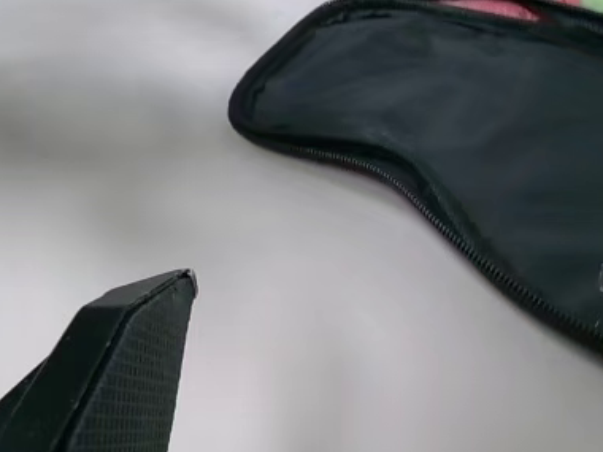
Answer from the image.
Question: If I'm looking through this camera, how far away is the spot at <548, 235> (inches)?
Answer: 7.9 inches

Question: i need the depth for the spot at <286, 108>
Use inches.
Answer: 10.3 inches

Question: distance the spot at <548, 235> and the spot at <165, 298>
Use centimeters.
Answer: 14.9 centimeters

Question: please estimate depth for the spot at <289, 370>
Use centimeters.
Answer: 18.0 centimeters

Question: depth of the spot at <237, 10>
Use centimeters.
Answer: 33.4 centimeters

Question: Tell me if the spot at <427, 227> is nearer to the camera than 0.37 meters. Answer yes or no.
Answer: yes

